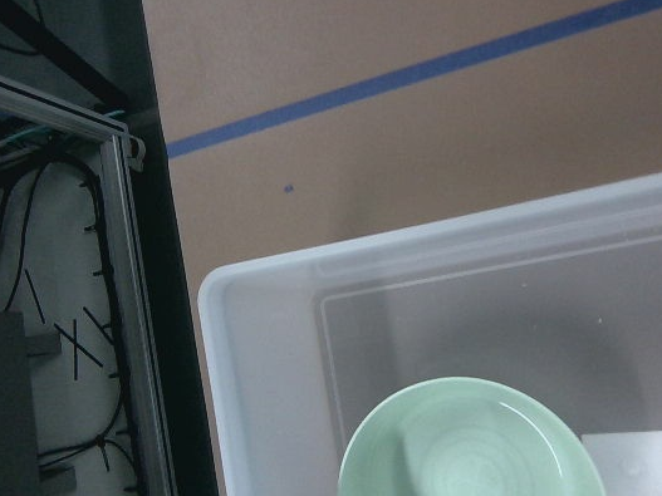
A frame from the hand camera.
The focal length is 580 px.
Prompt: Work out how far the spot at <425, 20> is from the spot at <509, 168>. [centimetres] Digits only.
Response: 9.5

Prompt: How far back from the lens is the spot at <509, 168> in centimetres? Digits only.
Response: 30.4

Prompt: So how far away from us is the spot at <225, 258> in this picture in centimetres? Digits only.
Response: 35.9

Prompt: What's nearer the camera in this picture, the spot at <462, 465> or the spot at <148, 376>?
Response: spot at <462, 465>

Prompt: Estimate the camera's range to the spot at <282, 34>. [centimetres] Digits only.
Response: 35.3

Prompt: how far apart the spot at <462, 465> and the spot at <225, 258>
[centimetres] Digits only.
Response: 18.0

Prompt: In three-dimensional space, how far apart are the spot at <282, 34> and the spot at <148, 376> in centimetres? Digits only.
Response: 102.1

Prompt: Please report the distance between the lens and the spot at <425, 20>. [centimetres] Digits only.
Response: 32.3

